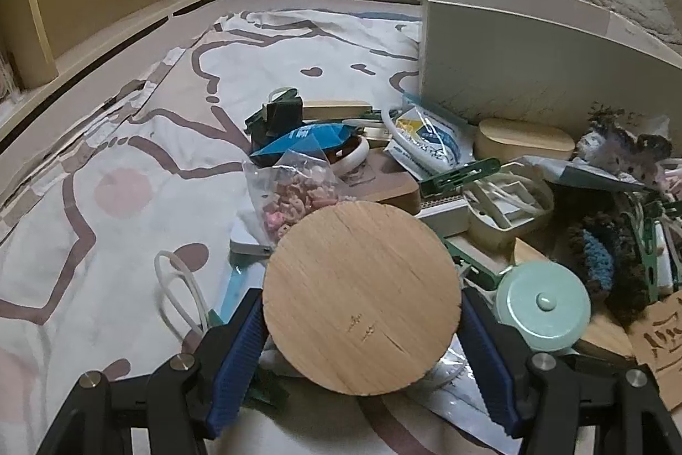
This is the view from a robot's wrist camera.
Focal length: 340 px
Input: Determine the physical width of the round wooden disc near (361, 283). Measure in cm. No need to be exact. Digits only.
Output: 6
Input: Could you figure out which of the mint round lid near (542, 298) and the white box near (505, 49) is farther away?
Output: white box
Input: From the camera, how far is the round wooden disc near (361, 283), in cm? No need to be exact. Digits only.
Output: 10
